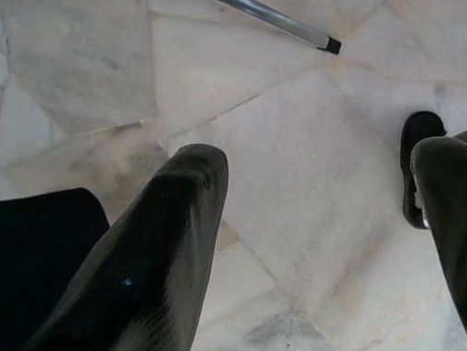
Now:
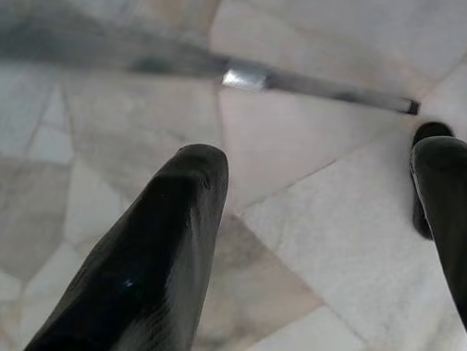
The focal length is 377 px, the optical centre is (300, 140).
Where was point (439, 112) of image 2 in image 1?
[360, 53]
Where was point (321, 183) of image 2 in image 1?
[242, 117]
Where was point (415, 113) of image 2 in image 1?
[336, 52]
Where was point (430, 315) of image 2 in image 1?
[338, 255]
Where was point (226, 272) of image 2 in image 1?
hidden
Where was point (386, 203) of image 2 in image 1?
[302, 140]
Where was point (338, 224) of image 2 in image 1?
[256, 159]
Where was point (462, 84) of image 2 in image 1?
[383, 26]
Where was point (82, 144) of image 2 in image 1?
[17, 67]
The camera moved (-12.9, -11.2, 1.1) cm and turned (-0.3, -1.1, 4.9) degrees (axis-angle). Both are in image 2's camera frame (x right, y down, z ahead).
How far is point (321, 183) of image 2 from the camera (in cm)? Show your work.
Match in image 1: (242, 117)
Lens distortion: small
Corrected for the turn = (242, 117) rotated by (0.3, 1.1, -4.9) degrees = (248, 120)
Shift in x = 248 − 321 = -73 px
Pixels from centre = 248 − 300 = -52 px
Depth = (focal length × move right − pixels from centre × move ahead) ÷ shift = (377 × (-12.9) − (-52) × 1.1) ÷ (-73) = (-4863.3 − (-57.2)) ÷ (-73) = -4806.1 ÷ (-73) = 65.8 cm
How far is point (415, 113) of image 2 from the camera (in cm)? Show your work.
Match in image 1: (336, 52)
Lens distortion: small
Corrected for the turn = (336, 52) rotated by (0.3, 1.1, -4.9) degrees = (336, 47)
Shift in x = 336 − 415 = -79 px
Pixels from centre = 336 − 300 = 36 px
Depth = (focal length × move right − pixels from centre × move ahead) ÷ shift = (377 × (-12.9) − 36 × 1.1) ÷ (-79) = (-4863.3 − 39.6) ÷ (-79) = -4902.9 ÷ (-79) = 62.1 cm
